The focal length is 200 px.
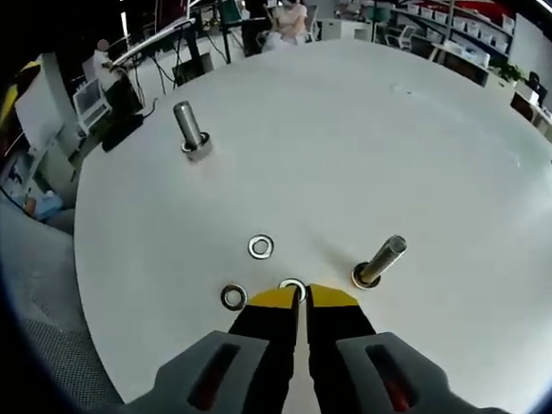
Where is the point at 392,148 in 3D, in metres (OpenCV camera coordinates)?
(0.127, -0.063, 0.187)

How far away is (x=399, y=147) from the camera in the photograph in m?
0.186

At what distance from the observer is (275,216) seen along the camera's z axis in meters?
0.159

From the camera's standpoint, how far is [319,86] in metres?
0.294

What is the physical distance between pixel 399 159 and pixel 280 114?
6.30 inches

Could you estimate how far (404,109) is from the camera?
23.3 centimetres

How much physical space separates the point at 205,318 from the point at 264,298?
0.061 meters

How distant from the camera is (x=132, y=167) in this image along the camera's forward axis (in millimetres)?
237

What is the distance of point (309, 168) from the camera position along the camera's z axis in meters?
0.183

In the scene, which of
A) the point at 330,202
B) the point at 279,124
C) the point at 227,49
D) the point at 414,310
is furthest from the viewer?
the point at 227,49

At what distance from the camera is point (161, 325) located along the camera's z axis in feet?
0.381

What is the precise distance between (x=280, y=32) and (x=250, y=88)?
1.975 metres

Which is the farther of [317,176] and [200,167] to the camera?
[200,167]

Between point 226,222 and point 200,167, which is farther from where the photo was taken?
point 200,167

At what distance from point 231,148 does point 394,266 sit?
19.7 cm

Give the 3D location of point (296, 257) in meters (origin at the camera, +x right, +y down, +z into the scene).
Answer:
(0.014, 0.035, 0.138)

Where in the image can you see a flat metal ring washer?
(292, 285)

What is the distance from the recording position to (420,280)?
0.110 meters
